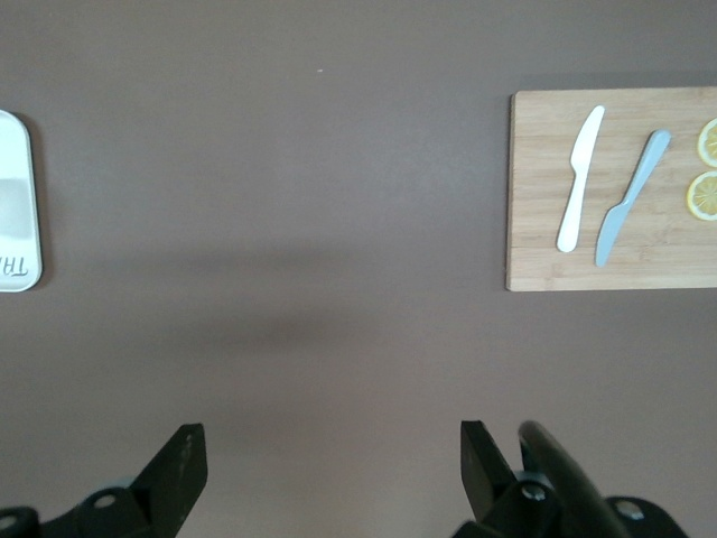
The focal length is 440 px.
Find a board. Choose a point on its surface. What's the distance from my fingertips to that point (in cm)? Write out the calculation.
Where the fingertips would meet: pixel (332, 428), depth: about 16.4 cm
Board: pixel (666, 247), depth: about 52.8 cm
Ahead = object depth - fingertip depth = 52.8 - 16.4 = 36.4 cm
Right of the fingertips: about 38.6 cm
Down from the fingertips: about -8.9 cm
Distance = sqrt(ahead^2 + right^2 + down^2) = sqrt(36.4^2 + 38.6^2 + (-8.9)^2) = 53.8 cm
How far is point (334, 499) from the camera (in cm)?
59.5
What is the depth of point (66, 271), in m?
0.549
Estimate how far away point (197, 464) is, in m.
0.143
